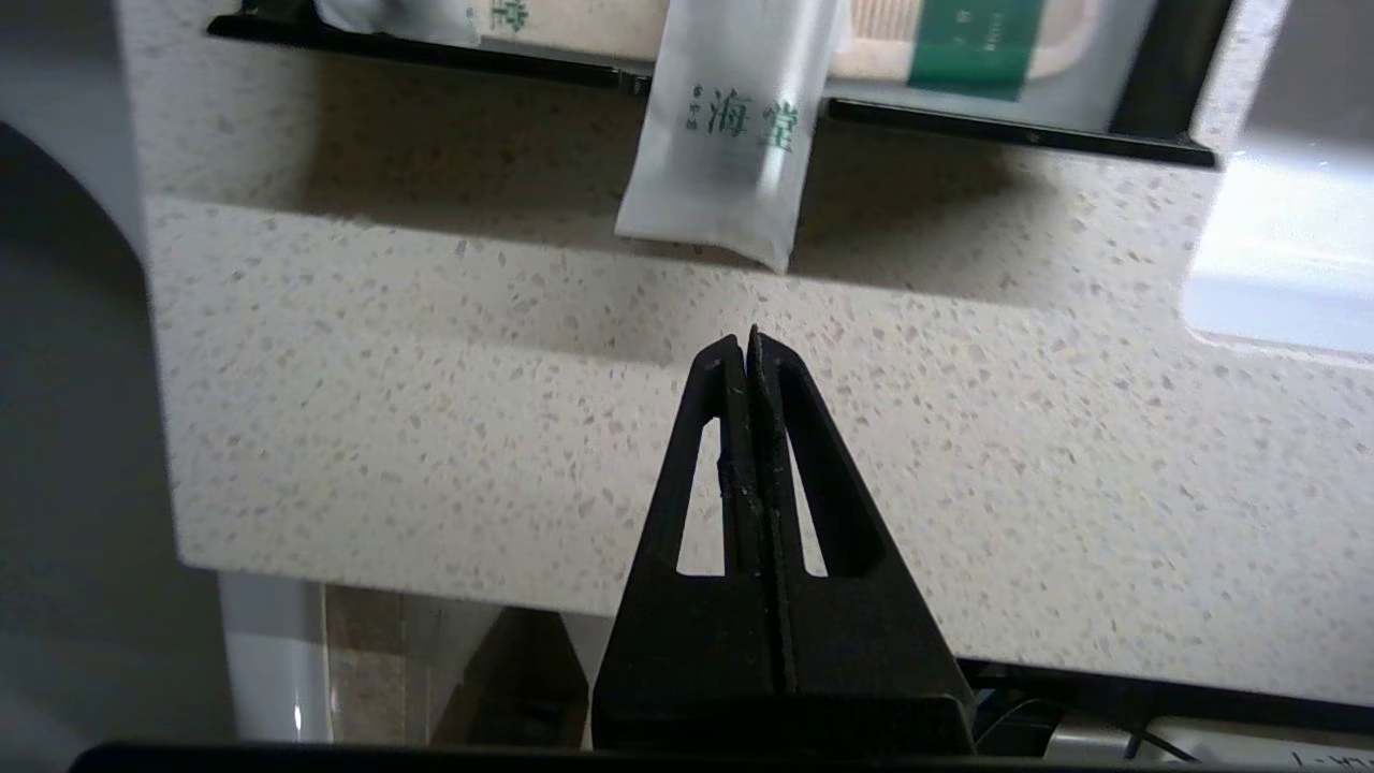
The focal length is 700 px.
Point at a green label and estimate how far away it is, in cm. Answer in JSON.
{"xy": [975, 33], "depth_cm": 16.5}
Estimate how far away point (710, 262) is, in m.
0.210
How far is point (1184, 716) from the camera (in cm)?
43.1
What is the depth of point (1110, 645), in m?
0.252
